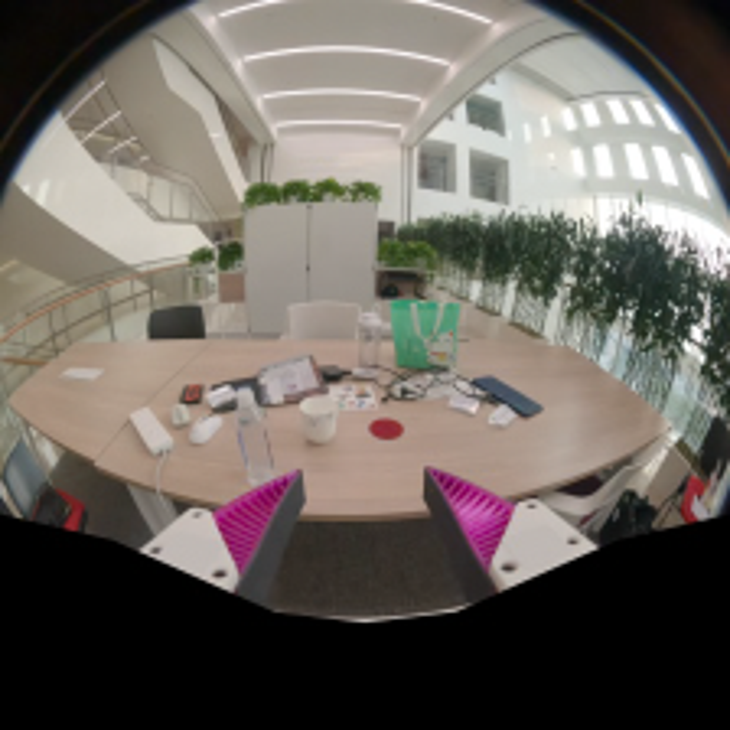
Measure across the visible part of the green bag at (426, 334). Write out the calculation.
Physical span ~ 24.8 cm
Endpoints: (392, 334), (457, 334)
Apparent span = 457 - 392 = 65 px
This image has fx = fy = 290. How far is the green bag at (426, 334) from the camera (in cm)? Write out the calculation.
Depth = focal length * physical span / apparent span = 290 * 24.8 / 65 = 110.6 cm
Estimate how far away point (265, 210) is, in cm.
275.7
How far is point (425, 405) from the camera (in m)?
0.855
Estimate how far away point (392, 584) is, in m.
1.124
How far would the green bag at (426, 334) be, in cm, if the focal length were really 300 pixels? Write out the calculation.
Depth = focal length * physical span / apparent span = 300 * 24.8 / 65 = 114.5 cm
